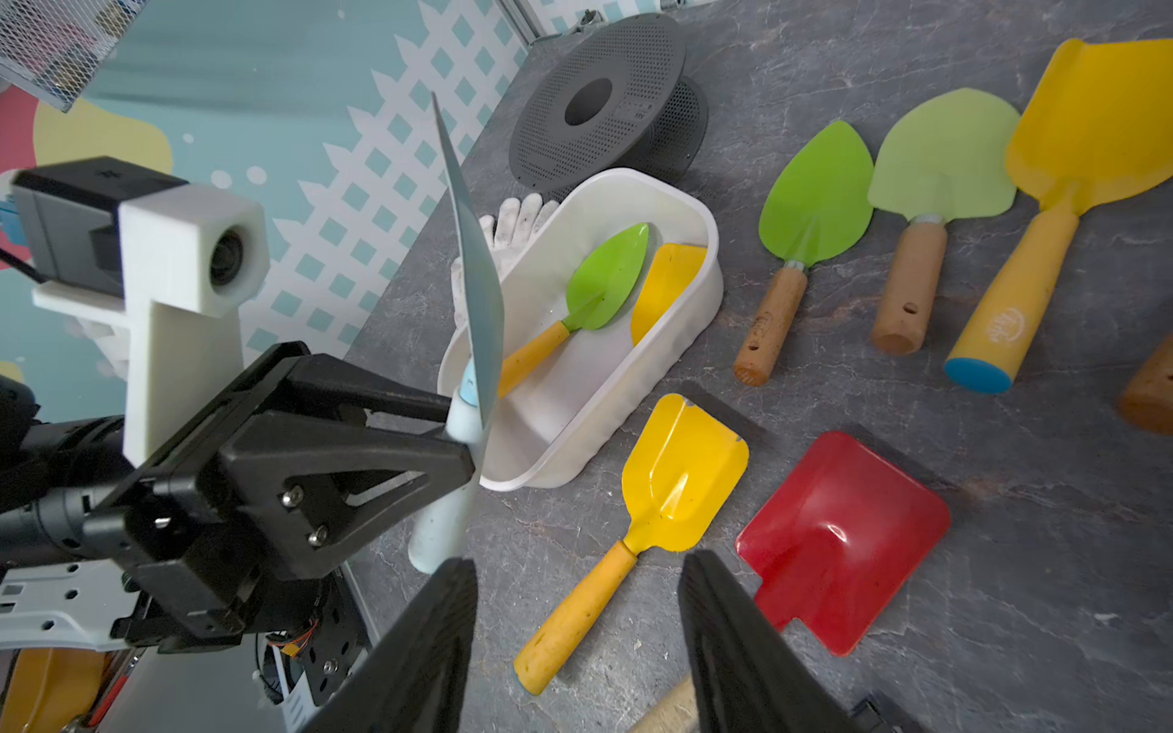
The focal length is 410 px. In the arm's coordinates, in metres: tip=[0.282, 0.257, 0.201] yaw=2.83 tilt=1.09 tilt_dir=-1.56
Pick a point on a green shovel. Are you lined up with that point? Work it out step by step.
Green shovel: pixel (606, 273)
Spot straight below the gripper: (753, 605)
Offset right in the image ≈ -0.075 m
Offset up in the image ≈ 0.248 m
Image right, in the arm's axes = (cos(yaw), sin(yaw)) = (cos(2.83), sin(2.83)) = (-0.952, 0.307)
Image up, in the arm's axes = (-sin(yaw), cos(yaw)) = (-0.307, -0.952)
Move = offset right × image right + offset up × image up = -0.075 × (-0.952, 0.307) + 0.248 × (-0.307, -0.952) = (-0.005, -0.259) m
Target = tip + move = (0.282, 0.257) + (-0.005, -0.259) = (0.277, -0.002) m
Distance to move = √((-0.005)² + (-0.259)²) = 0.259 m
Lined up (within 0.02 m)? 0.259 ≥ 0.02, so no
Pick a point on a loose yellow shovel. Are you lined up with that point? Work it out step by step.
Loose yellow shovel: pixel (682, 469)
Spot straight below the gripper: (753, 605)
Offset right in the image ≈ -0.028 m
Offset up in the image ≈ 0.073 m
Image right, in the arm's axes = (cos(yaw), sin(yaw)) = (cos(2.83), sin(2.83)) = (-0.952, 0.307)
Image up, in the arm's axes = (-sin(yaw), cos(yaw)) = (-0.307, -0.952)
Move = offset right × image right + offset up × image up = -0.028 × (-0.952, 0.307) + 0.073 × (-0.307, -0.952) = (0.004, -0.078) m
Target = tip + move = (0.282, 0.257) + (0.004, -0.078) = (0.286, 0.179) m
Distance to move = √(0.004² + (-0.078)²) = 0.078 m
Lined up (within 0.02 m)? 0.078 ≥ 0.02, so no
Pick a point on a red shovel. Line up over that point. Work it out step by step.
Red shovel: pixel (839, 540)
Spot straight below the gripper: (753, 605)
Offset right in the image ≈ 0.052 m
Offset up in the image ≈ 0.028 m
Image right, in the arm's axes = (cos(yaw), sin(yaw)) = (cos(2.83), sin(2.83)) = (-0.952, 0.307)
Image up, in the arm's axes = (-sin(yaw), cos(yaw)) = (-0.307, -0.952)
Move = offset right × image right + offset up × image up = 0.052 × (-0.952, 0.307) + 0.028 × (-0.307, -0.952) = (-0.058, -0.011) m
Target = tip + move = (0.282, 0.257) + (-0.058, -0.011) = (0.224, 0.246) m
Distance to move = √((-0.058)² + (-0.011)²) = 0.059 m
Lined up already (within 0.02 m)? 0.059 ≥ 0.02, so no
